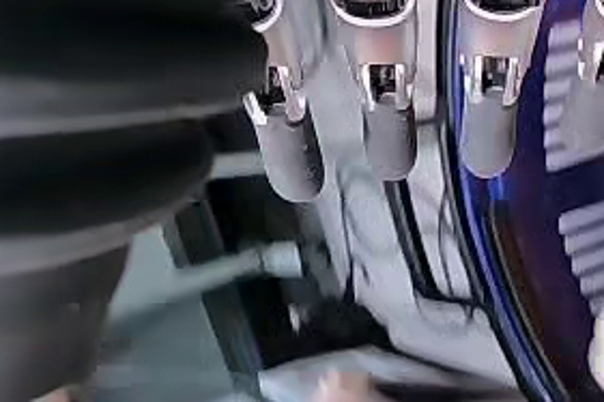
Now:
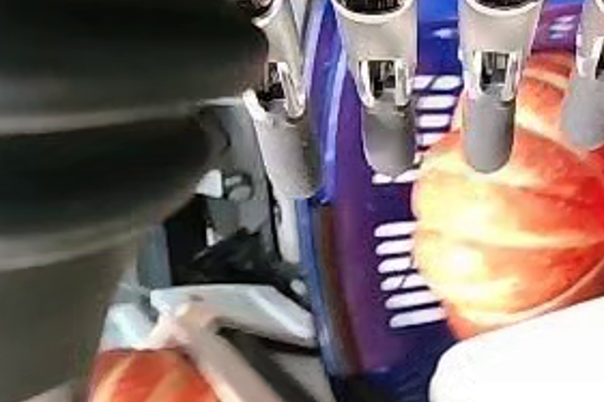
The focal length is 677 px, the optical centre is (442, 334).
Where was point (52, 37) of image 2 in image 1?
on the gripper
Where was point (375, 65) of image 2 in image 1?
on the gripper
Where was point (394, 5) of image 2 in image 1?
on the gripper
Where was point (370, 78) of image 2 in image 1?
on the gripper
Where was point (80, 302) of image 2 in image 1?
on the gripper
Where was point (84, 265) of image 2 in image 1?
on the gripper
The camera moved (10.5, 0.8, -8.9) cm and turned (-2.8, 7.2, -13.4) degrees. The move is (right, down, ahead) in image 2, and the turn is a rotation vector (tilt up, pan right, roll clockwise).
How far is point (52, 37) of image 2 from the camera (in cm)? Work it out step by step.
In image 1: it moves with the camera, so can't triangulate
Depth ≈ 4.6 cm
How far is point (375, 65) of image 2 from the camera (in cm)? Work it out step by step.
In image 1: it moves with the camera, so can't triangulate
Depth ≈ 14.4 cm
